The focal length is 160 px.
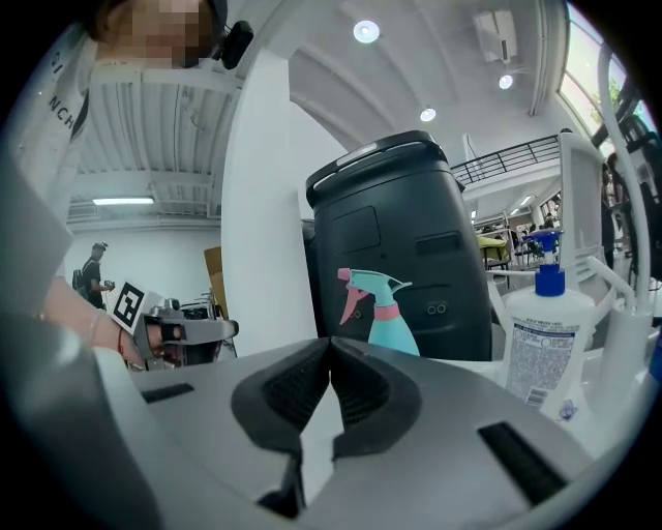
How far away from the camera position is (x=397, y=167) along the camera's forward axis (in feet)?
1.311

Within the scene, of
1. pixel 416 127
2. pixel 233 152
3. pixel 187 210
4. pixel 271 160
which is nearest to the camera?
pixel 233 152

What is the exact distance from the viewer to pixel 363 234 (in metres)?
0.452

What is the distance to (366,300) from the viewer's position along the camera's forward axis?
443 mm

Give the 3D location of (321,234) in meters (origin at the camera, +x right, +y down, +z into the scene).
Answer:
(-0.033, -0.099, 0.563)

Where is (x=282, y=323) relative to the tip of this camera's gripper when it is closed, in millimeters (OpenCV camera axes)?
(-130, 127, 319)

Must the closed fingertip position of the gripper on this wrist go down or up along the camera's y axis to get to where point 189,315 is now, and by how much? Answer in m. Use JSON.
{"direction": "down", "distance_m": 0.390}

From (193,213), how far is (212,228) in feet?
1.809

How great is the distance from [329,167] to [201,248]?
149.08 inches

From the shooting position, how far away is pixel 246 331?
353mm

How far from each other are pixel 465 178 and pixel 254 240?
6511 millimetres

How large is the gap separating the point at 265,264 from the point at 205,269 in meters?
3.560

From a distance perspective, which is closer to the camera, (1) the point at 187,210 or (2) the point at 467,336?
(2) the point at 467,336

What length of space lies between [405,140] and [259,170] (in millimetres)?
451

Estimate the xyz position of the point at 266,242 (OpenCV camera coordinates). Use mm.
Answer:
(-186, -55, 434)

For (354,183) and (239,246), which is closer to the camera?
(239,246)

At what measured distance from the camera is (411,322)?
374 mm

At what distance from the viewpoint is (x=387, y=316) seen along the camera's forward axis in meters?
0.177

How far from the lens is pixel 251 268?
1.288 ft

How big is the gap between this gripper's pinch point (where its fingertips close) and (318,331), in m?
0.481

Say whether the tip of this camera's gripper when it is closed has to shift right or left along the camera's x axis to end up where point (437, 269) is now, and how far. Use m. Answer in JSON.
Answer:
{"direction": "right", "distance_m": 0.278}

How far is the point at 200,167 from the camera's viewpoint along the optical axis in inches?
69.73

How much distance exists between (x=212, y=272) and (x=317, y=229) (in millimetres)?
1244

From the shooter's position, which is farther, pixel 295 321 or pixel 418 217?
pixel 295 321

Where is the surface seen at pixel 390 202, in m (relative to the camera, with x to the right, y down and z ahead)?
(0.170, -0.168, 0.410)

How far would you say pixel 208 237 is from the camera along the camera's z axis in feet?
9.995

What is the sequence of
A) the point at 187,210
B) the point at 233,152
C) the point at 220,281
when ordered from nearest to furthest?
the point at 233,152 < the point at 220,281 < the point at 187,210
